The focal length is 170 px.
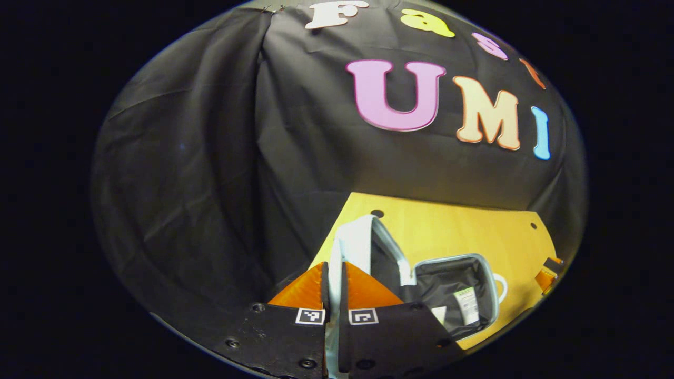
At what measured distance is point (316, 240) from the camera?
37.03 inches

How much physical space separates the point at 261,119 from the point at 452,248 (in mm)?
885

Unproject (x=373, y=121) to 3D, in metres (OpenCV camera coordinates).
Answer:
(0.126, -0.280, 0.530)

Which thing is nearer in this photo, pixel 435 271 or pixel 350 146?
pixel 435 271

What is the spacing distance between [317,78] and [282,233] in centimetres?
78.8

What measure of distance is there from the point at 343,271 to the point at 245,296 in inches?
26.72

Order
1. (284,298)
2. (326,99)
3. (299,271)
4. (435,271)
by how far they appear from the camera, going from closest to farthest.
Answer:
1. (284,298)
2. (435,271)
3. (326,99)
4. (299,271)

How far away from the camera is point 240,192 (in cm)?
53.7

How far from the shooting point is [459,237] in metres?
0.455

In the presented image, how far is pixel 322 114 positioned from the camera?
55.8 cm

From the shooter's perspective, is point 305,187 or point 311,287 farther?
point 305,187

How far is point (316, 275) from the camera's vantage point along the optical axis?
109 millimetres

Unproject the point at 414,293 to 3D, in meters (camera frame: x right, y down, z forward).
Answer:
(0.171, 0.254, 0.276)

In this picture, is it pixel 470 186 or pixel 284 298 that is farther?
pixel 470 186

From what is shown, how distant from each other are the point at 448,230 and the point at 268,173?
30.27 inches

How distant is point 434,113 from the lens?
17.36 inches

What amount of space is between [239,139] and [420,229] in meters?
0.732

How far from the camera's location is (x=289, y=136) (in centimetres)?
64.4

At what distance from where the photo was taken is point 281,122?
0.612 meters

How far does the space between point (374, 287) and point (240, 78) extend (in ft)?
2.405

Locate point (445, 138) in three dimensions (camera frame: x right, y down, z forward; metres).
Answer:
(0.389, -0.217, 0.483)

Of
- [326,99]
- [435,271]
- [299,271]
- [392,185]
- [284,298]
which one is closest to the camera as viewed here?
[284,298]

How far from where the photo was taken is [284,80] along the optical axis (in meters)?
0.488
